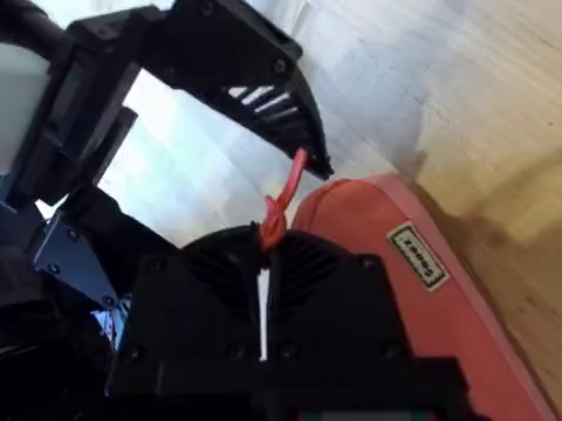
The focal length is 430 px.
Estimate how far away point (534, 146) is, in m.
0.241
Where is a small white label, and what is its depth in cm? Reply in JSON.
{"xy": [403, 235], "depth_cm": 23.0}
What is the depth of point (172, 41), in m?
0.168
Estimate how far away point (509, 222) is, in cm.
25.0
